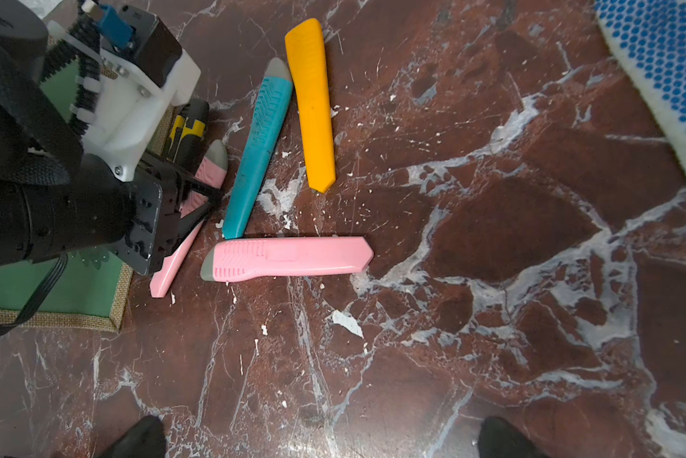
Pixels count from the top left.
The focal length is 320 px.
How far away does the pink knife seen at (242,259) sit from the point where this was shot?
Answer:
The distance from the camera to the pink knife seen at (242,259) is 268 millimeters.
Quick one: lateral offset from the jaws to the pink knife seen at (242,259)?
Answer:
Relative to the jaws, the side-to-side position of the pink knife seen at (242,259) is 66 millimeters to the left.
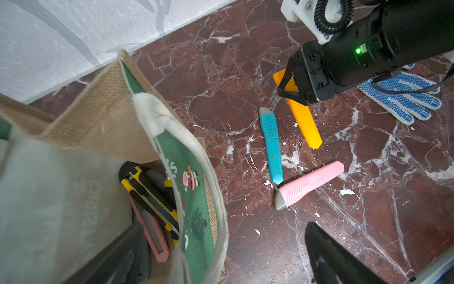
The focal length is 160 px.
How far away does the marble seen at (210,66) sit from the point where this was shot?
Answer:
The distance from the camera to the marble seen at (210,66) is 415 millimeters.
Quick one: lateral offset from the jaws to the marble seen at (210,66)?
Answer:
Relative to the jaws, the side-to-side position of the marble seen at (210,66) is 40 millimeters to the left.
